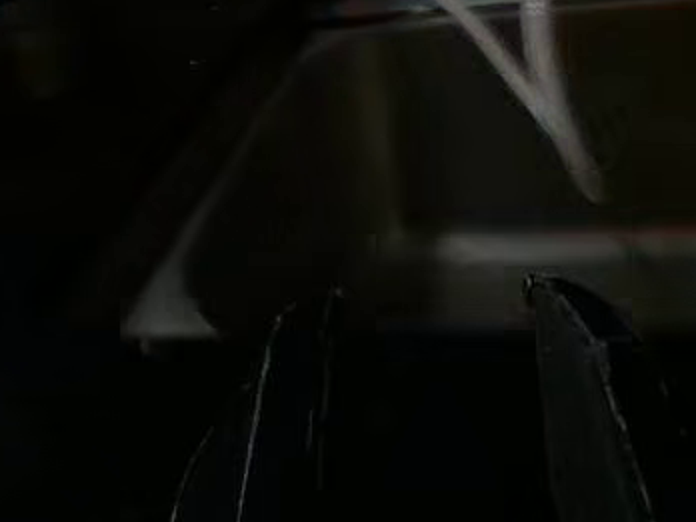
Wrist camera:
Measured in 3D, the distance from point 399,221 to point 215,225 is 26.2 cm.
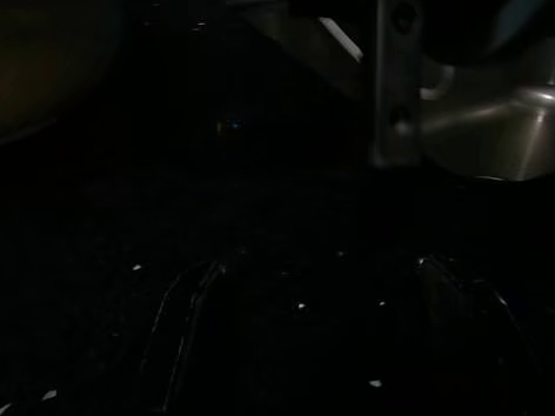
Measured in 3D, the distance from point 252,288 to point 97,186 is 6.6 cm.
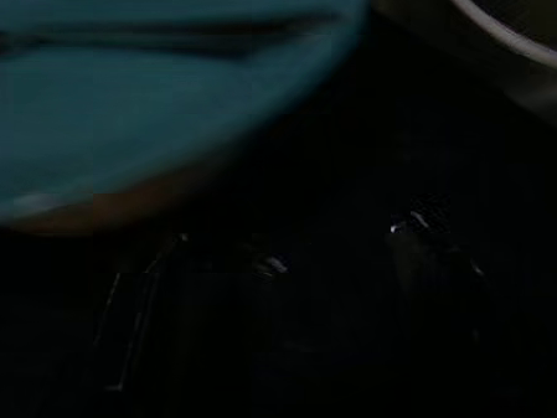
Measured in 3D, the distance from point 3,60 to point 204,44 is 8.0 cm.
